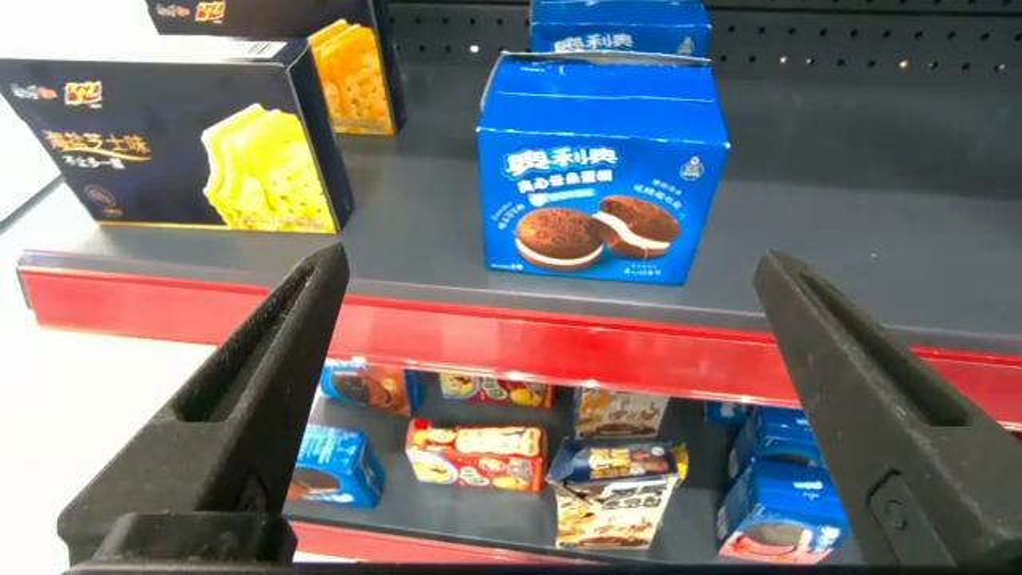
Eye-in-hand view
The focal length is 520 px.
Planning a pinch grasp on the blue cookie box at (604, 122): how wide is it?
10 cm
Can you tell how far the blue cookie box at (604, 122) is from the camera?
22 cm
